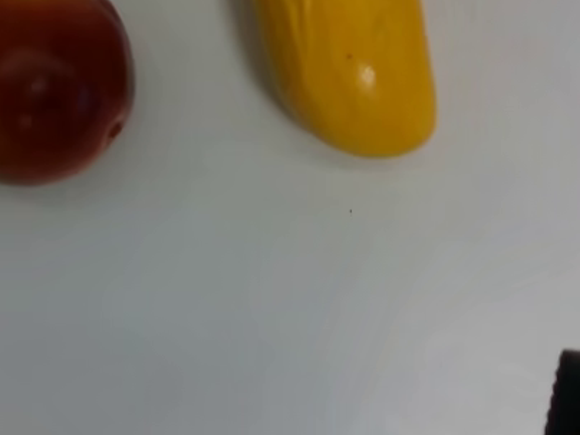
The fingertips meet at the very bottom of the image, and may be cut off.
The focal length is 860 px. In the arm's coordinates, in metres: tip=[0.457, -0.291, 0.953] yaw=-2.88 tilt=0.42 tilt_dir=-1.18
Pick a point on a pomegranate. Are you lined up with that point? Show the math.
Pomegranate: pixel (17, 68)
Spot straight below the gripper: (255, 293)
Gap right in the image ≈ -0.074 m
Gap up in the image ≈ 0.079 m
Image right, in the arm's axes = (cos(yaw), sin(yaw)) = (cos(-2.88), sin(-2.88)) = (-0.966, -0.259)
Image up, in the arm's axes = (-sin(yaw), cos(yaw)) = (0.259, -0.966)
Move = gap right × image right + gap up × image up = -0.074 × (-0.966, -0.259) + 0.079 × (0.259, -0.966) = (0.092, -0.057) m
New position = tip + move = (0.457, -0.291) + (0.092, -0.057) = (0.549, -0.348) m
Distance to move = √(0.092² + (-0.057)²) = 0.108 m
Lined up (within 0.02 m)? 0.108 ≥ 0.02, so no
